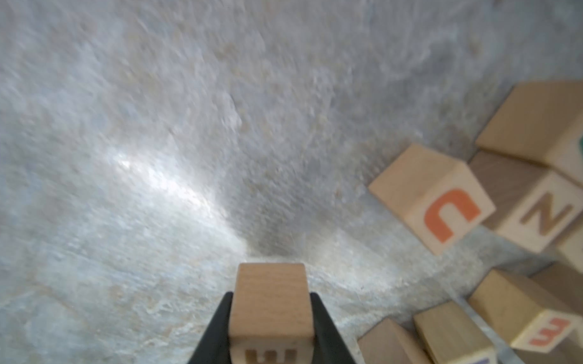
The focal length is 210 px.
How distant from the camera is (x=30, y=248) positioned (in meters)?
0.10

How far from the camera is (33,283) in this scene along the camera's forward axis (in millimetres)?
109

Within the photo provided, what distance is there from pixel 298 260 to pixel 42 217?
0.13 meters

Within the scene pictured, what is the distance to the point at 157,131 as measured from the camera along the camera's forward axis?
0.09 m

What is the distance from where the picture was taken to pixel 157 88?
8.5 cm

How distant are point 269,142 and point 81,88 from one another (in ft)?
0.26

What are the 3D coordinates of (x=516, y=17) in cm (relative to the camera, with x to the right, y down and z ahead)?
(9.3, -6.4, 9.6)

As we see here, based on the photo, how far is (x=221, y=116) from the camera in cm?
9.2

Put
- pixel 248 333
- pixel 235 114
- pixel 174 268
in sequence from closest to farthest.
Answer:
pixel 248 333 < pixel 235 114 < pixel 174 268

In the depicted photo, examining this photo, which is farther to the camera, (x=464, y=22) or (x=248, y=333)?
(x=464, y=22)

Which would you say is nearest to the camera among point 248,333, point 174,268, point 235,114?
point 248,333

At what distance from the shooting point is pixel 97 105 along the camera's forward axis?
0.275 feet

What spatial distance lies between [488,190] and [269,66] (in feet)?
0.37

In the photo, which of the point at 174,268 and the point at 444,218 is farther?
the point at 174,268

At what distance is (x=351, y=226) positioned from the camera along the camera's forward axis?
12.3 cm

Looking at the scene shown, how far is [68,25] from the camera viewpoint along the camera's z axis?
0.241 feet

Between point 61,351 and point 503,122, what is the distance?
28.1 cm

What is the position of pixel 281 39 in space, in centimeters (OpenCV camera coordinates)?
(-0.4, -5.3, 8.6)

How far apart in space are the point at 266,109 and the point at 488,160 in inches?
4.26

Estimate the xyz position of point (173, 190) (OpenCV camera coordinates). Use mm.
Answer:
(-58, 4, 101)

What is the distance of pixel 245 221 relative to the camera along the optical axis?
0.371ft

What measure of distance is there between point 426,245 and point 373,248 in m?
0.04
